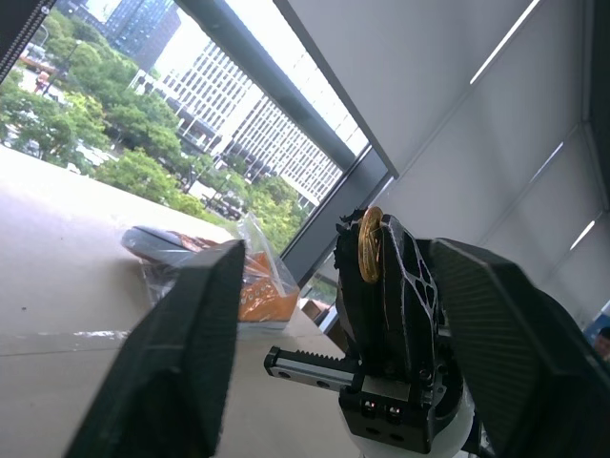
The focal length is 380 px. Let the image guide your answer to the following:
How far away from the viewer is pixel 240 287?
99 millimetres

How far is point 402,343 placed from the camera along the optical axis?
0.128 metres

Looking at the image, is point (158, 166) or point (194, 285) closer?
point (194, 285)

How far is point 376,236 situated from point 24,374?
265 millimetres

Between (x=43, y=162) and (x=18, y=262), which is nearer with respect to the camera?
(x=18, y=262)

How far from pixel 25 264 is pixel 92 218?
6.78 inches

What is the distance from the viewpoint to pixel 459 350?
0.090 metres

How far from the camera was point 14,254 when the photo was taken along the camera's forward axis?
0.345 meters

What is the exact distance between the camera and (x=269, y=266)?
629 mm

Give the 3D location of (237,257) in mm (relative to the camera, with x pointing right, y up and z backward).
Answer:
(-18, -7, -98)

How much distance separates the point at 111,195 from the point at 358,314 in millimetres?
625

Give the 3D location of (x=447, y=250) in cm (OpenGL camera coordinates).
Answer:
(3.7, -0.5, -9.8)

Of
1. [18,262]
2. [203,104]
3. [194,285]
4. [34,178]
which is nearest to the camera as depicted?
[194,285]

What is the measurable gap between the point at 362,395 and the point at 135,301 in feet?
1.138

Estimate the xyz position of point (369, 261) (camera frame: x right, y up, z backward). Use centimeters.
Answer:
(2.0, -1.0, -11.8)

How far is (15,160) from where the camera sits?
0.495m

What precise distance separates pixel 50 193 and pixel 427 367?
0.529 m

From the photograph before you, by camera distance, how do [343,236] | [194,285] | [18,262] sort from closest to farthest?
[194,285], [343,236], [18,262]

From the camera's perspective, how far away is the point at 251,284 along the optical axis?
1.711 ft

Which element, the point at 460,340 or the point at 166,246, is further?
the point at 166,246

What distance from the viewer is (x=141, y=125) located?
948 millimetres

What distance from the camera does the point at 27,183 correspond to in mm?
466

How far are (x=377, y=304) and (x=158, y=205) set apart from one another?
2.589ft
